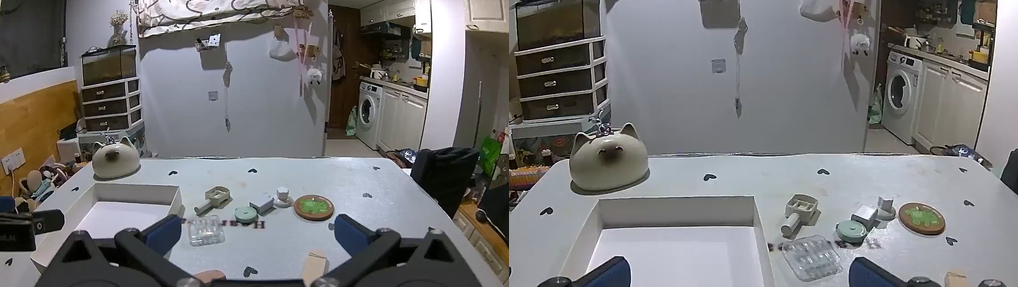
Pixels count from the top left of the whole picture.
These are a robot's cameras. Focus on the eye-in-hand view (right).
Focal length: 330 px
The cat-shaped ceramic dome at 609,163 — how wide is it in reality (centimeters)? 11.3 centimetres
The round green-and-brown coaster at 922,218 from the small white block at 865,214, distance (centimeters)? 12.4 centimetres
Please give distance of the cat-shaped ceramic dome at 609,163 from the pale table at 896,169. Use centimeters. 63.8 centimetres
